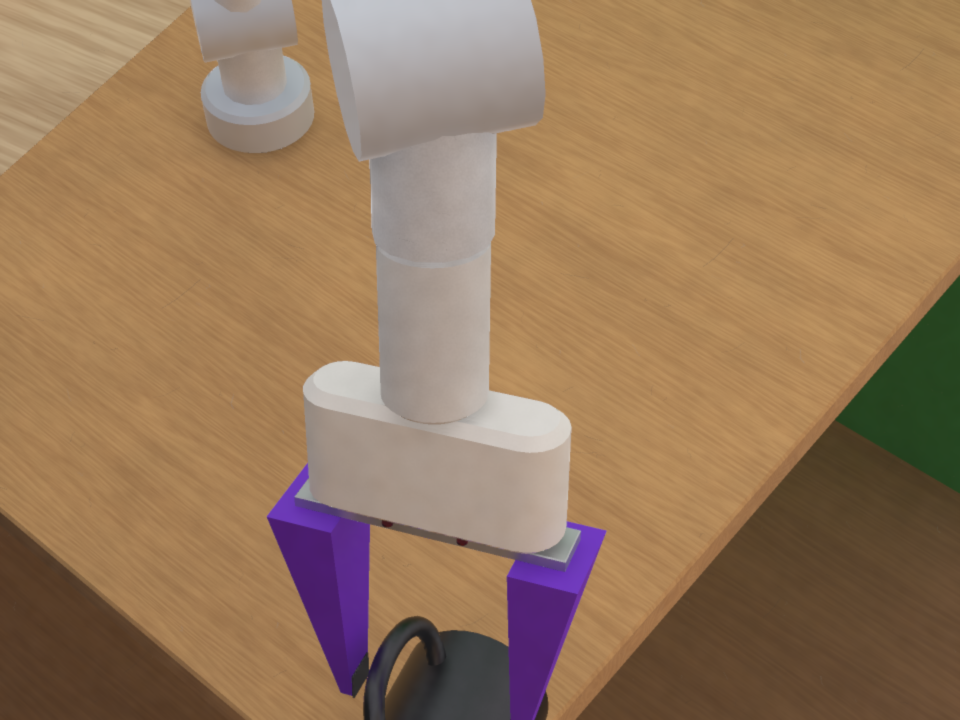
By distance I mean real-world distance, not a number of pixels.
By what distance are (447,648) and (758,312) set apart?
360 millimetres

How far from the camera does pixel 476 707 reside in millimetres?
719

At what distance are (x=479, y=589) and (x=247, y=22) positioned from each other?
1.380 ft

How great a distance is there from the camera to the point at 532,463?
59.5cm

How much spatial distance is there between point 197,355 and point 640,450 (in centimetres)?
29.3

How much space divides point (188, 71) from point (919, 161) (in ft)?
1.802

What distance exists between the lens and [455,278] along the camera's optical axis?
0.561 metres

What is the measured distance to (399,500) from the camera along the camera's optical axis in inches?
24.72

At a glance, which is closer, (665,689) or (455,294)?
(455,294)

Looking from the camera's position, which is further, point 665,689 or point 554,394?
point 665,689

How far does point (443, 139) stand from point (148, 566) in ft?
1.455

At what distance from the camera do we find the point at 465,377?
588 mm

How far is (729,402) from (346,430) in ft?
1.283

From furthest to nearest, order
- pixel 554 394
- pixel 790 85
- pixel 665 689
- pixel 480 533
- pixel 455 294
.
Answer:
pixel 665 689
pixel 790 85
pixel 554 394
pixel 480 533
pixel 455 294

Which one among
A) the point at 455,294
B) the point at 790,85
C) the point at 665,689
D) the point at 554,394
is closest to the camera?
the point at 455,294

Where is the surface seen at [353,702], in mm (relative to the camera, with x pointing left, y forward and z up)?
(69, 824, -187)

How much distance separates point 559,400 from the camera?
951 mm

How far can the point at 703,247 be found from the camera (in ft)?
3.383

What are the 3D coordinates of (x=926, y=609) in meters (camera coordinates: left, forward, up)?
(-0.539, 1.823, -0.301)

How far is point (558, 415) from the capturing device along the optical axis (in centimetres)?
60.5

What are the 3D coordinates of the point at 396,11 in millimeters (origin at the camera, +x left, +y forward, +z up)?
(28, 506, 117)

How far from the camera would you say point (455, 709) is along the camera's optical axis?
714mm
